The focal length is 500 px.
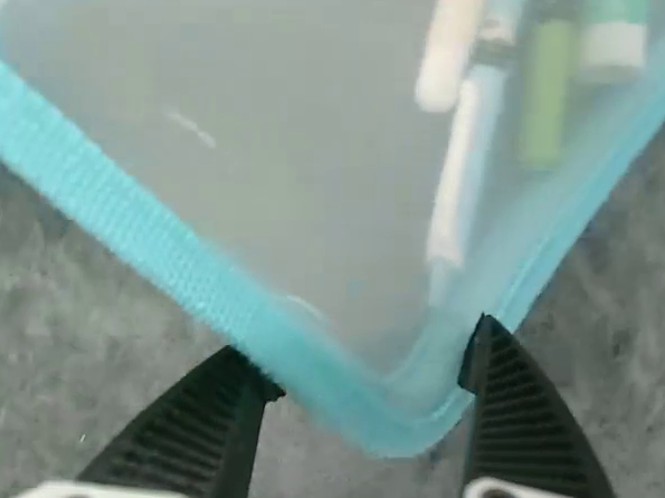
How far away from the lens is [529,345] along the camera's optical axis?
179 mm

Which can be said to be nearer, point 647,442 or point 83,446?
point 83,446

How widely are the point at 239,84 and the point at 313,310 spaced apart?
0.243 feet

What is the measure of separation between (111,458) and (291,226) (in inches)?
3.64

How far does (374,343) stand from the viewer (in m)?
0.159

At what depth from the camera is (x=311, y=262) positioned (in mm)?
157

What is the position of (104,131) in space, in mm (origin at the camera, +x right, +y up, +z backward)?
(-68, 35, -152)

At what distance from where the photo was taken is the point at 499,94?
6.27 inches

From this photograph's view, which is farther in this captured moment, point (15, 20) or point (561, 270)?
point (561, 270)

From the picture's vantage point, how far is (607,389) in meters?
0.184

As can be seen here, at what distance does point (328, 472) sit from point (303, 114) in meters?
0.123

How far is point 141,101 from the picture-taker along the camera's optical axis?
6.13 inches

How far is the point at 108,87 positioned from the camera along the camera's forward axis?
15.3 cm

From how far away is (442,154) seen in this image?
0.161 meters

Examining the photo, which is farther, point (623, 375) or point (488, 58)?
point (623, 375)

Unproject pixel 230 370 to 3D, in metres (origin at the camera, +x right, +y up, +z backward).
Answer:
(-0.021, -0.026, -0.106)

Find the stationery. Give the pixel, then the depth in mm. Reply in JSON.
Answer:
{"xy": [548, 89], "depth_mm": 157}

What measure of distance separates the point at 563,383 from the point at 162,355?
141 mm
